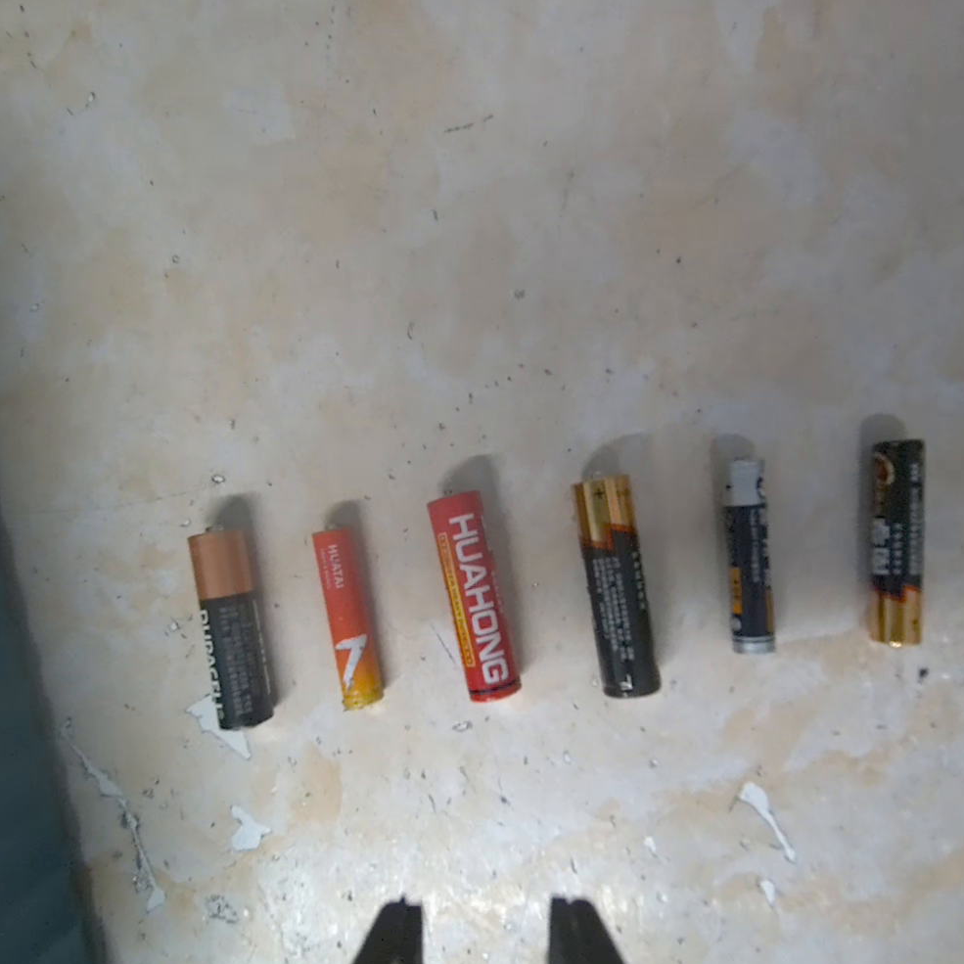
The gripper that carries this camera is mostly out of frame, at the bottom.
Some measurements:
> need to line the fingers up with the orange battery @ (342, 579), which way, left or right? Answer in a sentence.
The lateral correction needed for the orange battery @ (342, 579) is to the left.
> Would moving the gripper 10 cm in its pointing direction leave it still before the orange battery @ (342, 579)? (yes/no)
No.
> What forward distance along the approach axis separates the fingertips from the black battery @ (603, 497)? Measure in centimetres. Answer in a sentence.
The fingertips would come level with the black battery @ (603, 497) after a forward move of 8.1 cm.
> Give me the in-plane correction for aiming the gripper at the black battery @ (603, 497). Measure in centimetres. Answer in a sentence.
The alignment correction needed for the black battery @ (603, 497) in the tool frame is 2.9 cm to the right and 3.3 cm up.
